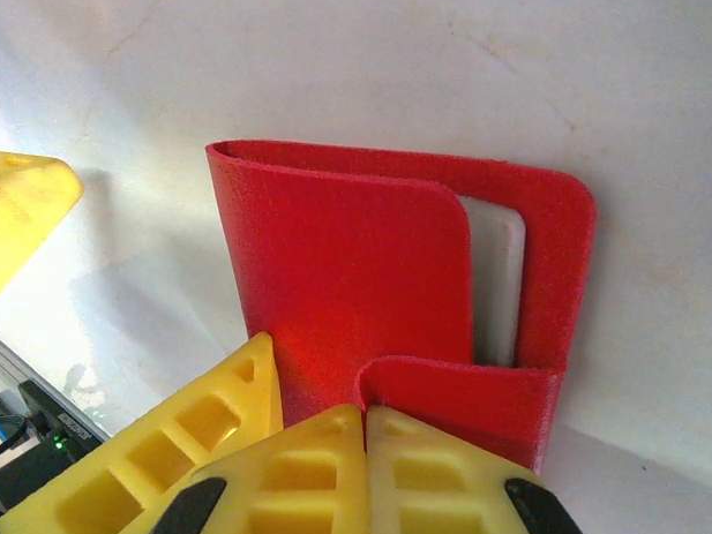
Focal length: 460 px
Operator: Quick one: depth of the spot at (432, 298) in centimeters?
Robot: 8.6
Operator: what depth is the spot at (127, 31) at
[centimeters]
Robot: 12.1
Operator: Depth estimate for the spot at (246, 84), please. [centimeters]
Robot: 10.3
